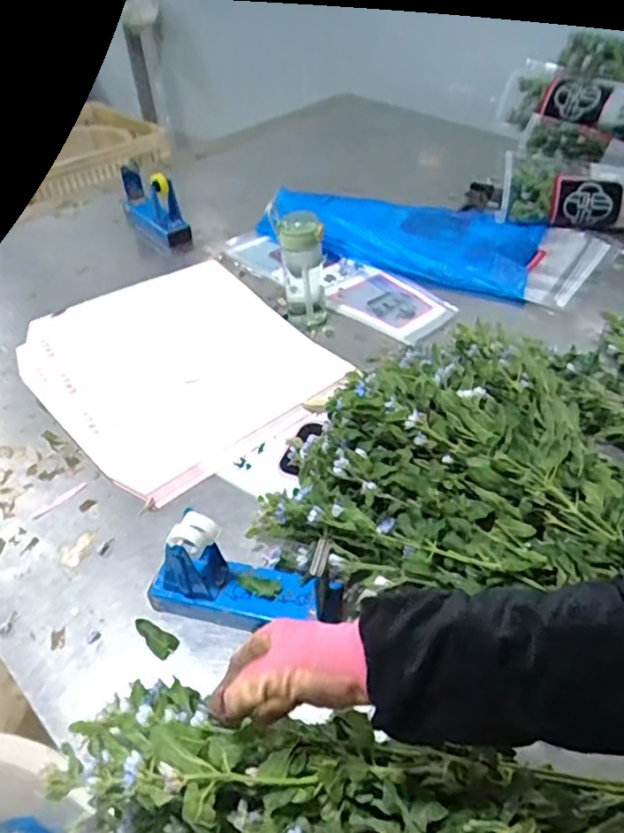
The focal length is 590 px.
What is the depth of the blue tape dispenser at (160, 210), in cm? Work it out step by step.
Edges: (133, 162), (169, 248)
True span ≈ 19.1 cm
Apparent span = √((169 − 133)² + (248 − 162)²) = 93 px
Distance = focal length × true span ÷ apparent span = 590 × 19.1 ÷ 93 = 121.2 cm
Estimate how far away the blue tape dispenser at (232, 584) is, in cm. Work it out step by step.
Edges: (163, 556), (340, 620)
True span ≈ 19.2 cm
Apparent span = √((340 − 163)² + (620 − 556)²) = 188 px
Distance = focal length × true span ÷ apparent span = 590 × 19.2 ÷ 188 = 60.3 cm
